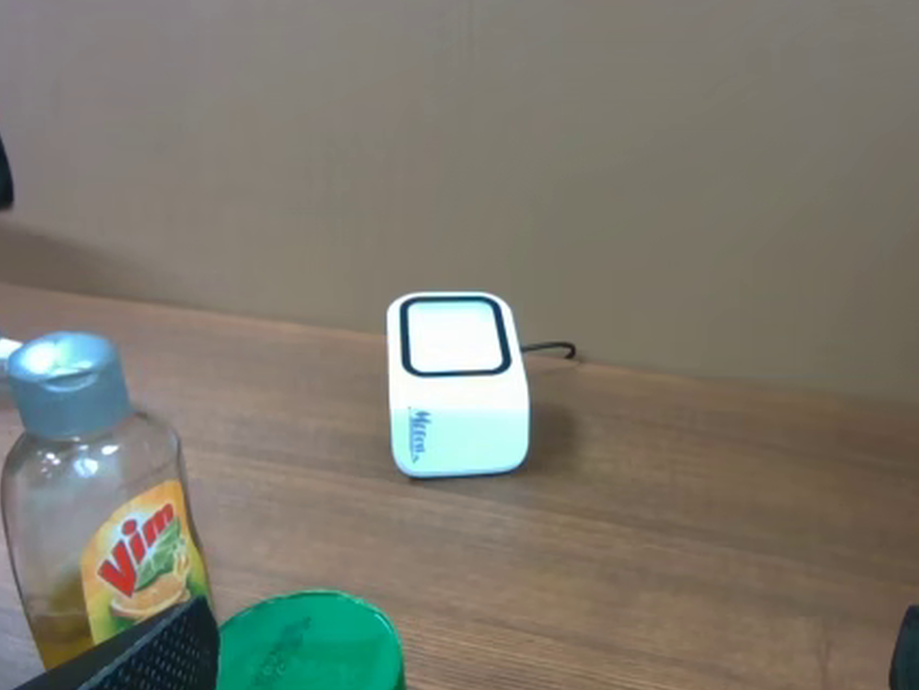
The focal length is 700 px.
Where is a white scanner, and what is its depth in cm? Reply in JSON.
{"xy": [459, 383], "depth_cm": 44.8}
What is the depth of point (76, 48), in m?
0.626
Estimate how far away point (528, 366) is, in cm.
62.5
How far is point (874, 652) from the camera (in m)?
0.345
